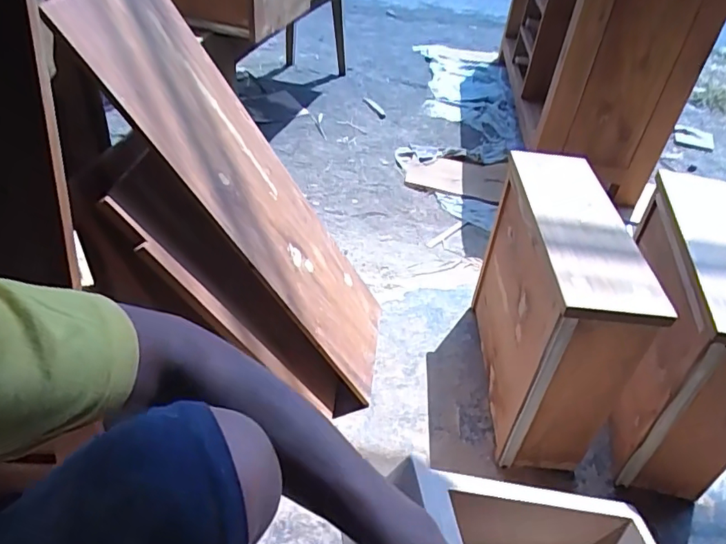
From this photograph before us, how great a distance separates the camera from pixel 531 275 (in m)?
0.772

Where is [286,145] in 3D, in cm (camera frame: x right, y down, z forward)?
(-26.1, -43.7, 184.6)

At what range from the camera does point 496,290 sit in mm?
978

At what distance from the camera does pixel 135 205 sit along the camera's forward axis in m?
0.752

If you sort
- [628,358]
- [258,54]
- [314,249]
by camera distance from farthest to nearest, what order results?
[258,54] > [314,249] > [628,358]

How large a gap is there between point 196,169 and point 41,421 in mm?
468

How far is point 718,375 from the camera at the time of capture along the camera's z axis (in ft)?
2.144

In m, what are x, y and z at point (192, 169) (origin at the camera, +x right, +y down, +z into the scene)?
(-0.224, -0.135, 0.714)

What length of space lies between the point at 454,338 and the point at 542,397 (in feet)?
1.103

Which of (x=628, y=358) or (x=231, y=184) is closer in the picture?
(x=628, y=358)

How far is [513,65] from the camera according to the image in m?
2.154

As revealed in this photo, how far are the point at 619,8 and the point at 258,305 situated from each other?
1.154 m

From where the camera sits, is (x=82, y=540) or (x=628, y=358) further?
(x=628, y=358)

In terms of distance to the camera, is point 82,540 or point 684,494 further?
point 684,494

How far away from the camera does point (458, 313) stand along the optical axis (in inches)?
43.80

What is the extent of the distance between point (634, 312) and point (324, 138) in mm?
1594

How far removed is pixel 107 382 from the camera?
33.6 cm

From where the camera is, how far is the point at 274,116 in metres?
1.952

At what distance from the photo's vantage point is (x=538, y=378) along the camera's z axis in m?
0.724

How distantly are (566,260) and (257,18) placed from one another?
1.283 meters

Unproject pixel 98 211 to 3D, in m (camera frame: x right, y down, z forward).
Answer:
(-0.320, -0.073, 0.663)

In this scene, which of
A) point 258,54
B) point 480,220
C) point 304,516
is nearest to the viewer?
point 304,516

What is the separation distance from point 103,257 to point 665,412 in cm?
79.2
